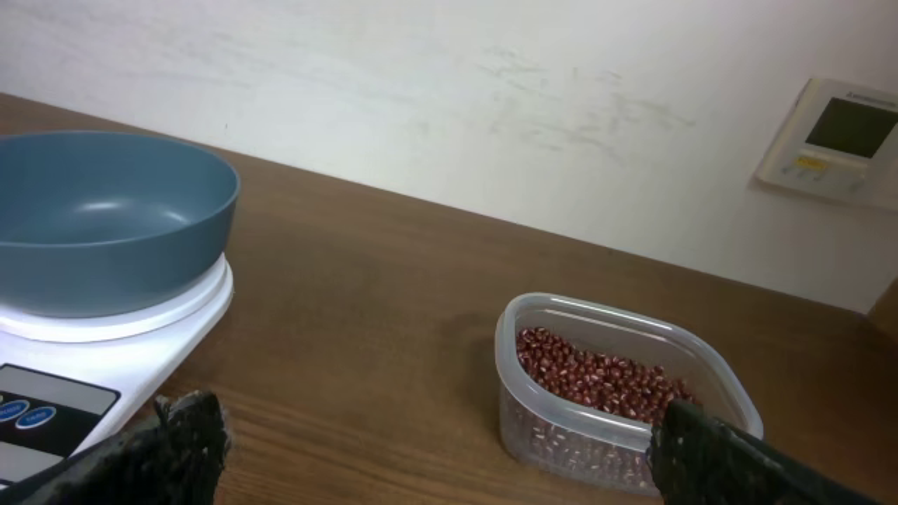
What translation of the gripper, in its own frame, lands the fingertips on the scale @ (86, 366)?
Left 20.7 centimeters, down 9.7 centimeters, forward 13.5 centimeters.
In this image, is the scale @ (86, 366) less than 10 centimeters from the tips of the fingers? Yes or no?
No.
